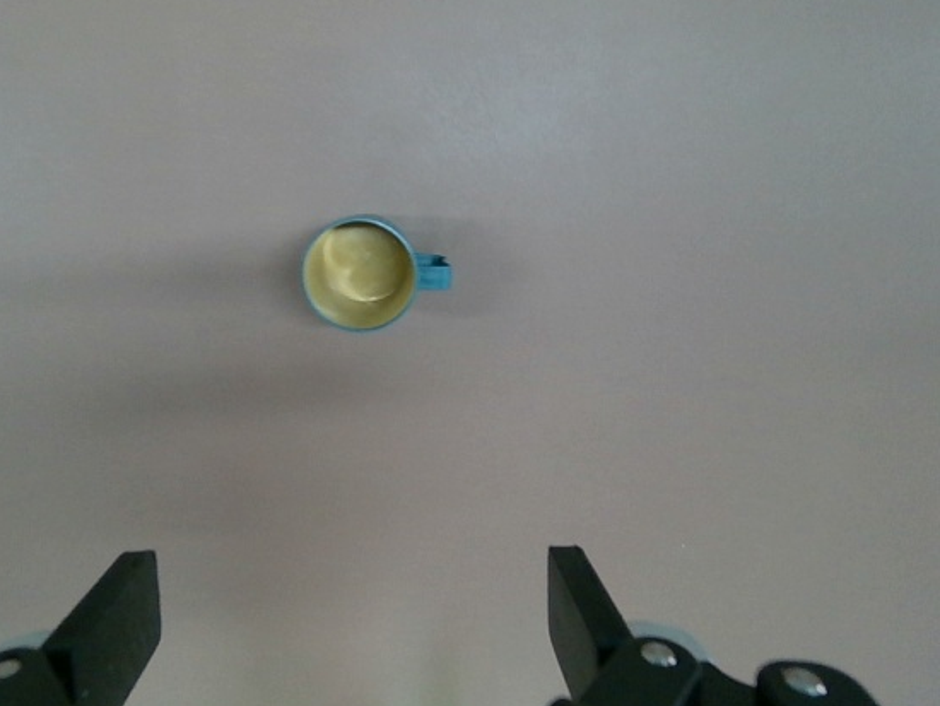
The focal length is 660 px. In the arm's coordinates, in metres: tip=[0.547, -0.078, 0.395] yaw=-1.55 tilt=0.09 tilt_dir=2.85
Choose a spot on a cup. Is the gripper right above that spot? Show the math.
Cup: pixel (364, 274)
Spot straight below the gripper: (392, 295)
Gap right in the image ≈ -0.023 m
Gap up in the image ≈ 0.015 m
Image right, in the arm's axes = (cos(yaw), sin(yaw)) = (cos(-1.55), sin(-1.55)) = (0.021, -1.000)
Image up, in the arm's axes = (-sin(yaw), cos(yaw)) = (1.000, 0.021)
Move = gap right × image right + gap up × image up = -0.023 × (0.021, -1.000) + 0.015 × (1.000, 0.021) = (0.015, 0.023) m
Goal = tip + move = (0.547, -0.078) + (0.015, 0.023) = (0.562, -0.055) m
Distance to move = √(0.015² + 0.023²) = 0.027 m
Lined up (within 0.02 m)? 0.027 ≥ 0.02, so no
